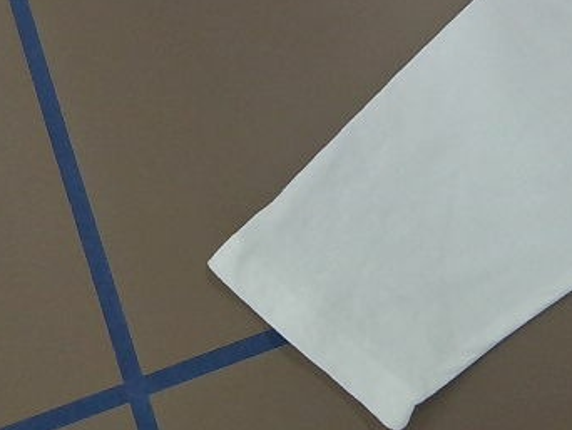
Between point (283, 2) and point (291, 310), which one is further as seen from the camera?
point (283, 2)

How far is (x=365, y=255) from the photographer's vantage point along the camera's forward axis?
15.96 inches

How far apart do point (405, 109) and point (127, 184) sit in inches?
6.10

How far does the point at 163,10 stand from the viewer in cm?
43.9

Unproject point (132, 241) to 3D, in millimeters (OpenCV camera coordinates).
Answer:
(-80, 14, 416)

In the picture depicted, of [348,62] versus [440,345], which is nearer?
[440,345]

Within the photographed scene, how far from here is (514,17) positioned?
0.425 m

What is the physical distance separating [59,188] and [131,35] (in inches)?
3.68

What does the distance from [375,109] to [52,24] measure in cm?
18.7

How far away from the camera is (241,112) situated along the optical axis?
42.6 centimetres

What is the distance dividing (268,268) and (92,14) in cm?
17.6

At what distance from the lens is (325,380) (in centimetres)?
39.7

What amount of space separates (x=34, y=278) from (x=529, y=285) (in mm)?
258

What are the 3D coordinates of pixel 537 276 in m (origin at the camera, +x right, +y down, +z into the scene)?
(0.130, 0.032, 0.398)

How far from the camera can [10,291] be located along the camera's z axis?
0.414 metres

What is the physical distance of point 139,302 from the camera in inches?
16.13

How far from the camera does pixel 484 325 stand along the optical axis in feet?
1.297

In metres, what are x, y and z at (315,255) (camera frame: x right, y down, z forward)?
(0.015, 0.021, 0.407)

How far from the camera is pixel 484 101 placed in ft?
1.370

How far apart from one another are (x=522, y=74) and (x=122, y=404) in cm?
27.4
